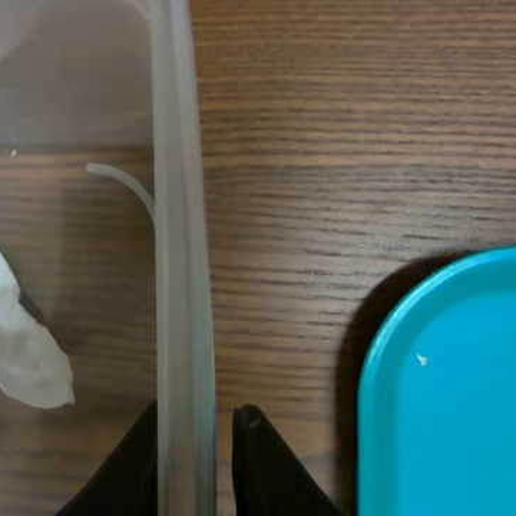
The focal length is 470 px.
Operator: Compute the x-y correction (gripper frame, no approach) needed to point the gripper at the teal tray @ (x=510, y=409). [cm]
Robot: right 10.0, down 3.7
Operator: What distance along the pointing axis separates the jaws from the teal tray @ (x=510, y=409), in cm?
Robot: 4.2
